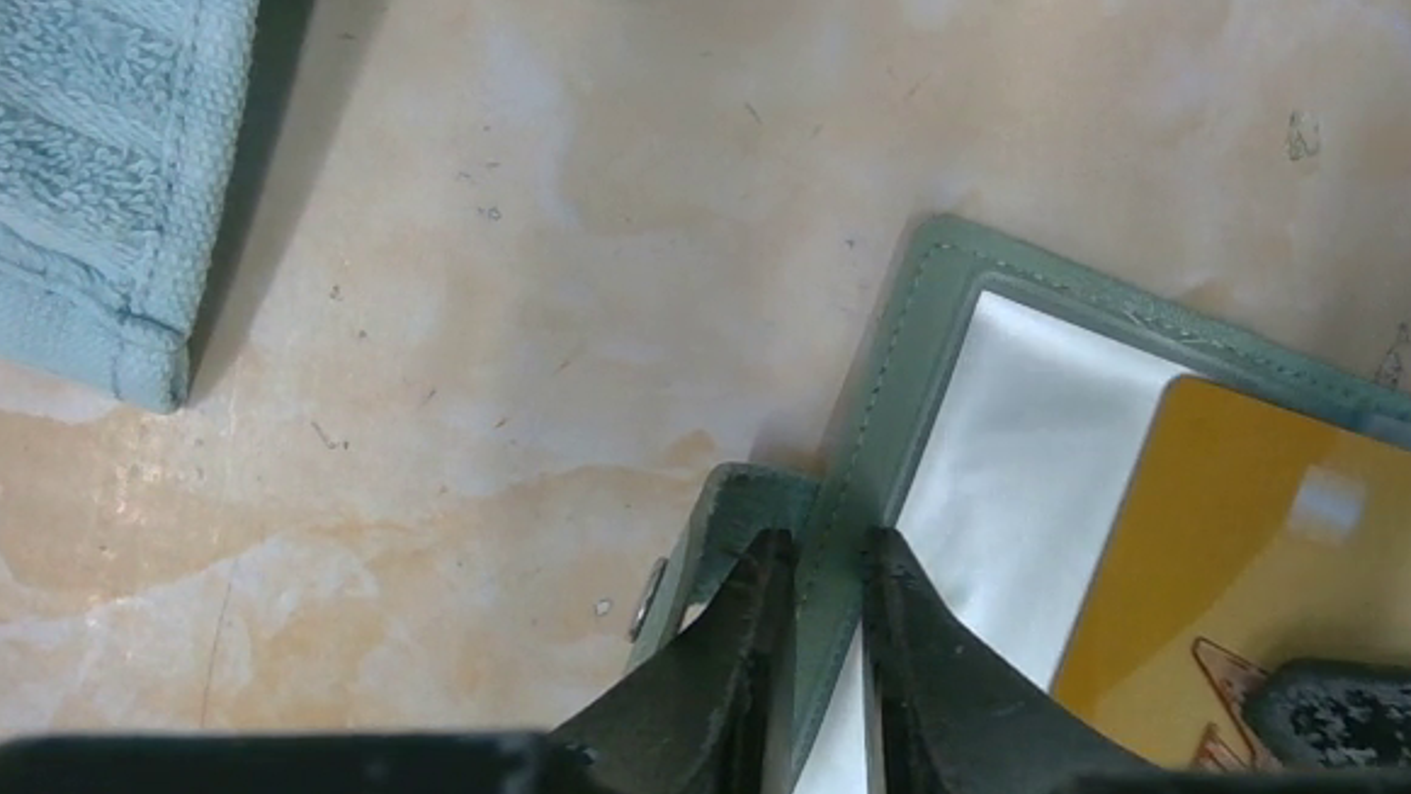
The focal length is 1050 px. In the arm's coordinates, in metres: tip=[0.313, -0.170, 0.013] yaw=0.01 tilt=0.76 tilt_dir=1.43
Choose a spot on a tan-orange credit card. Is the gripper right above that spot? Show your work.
Tan-orange credit card: pixel (1307, 545)
Going straight down, the gripper lands at: (823, 544)
Error right in the image: about 0.069 m
Error up in the image: about 0.000 m
Image right, in the arm's axes = (cos(yaw), sin(yaw)) = (cos(0.01), sin(0.01)) = (1.000, 0.010)
Image up, in the arm's axes = (-sin(yaw), cos(yaw)) = (-0.010, 1.000)
Move = error right * image right + error up * image up = 0.069 * (1.000, 0.010) + 0.000 * (-0.010, 1.000) = (0.069, 0.001) m
Goal = tip + move = (0.313, -0.170) + (0.069, 0.001) = (0.382, -0.169) m
Length of the move = sqrt(0.069^2 + 0.001^2) = 0.069 m
Lined up (within 0.02 m)? 0.069 >= 0.02, so no
